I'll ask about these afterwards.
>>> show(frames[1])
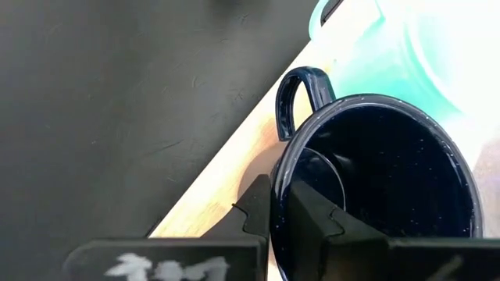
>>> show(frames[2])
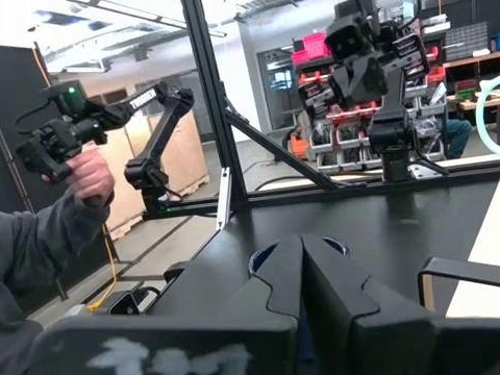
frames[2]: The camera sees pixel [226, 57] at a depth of 479.7 cm.
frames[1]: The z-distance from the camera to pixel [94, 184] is 26.4 cm.
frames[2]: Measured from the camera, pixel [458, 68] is 323.3 cm away.
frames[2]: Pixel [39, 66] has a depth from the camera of 263.0 cm.
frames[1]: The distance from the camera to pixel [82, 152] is 26.5 cm.
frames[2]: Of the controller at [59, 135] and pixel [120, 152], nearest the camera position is the controller at [59, 135].
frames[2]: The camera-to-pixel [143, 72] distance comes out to 476.9 cm.
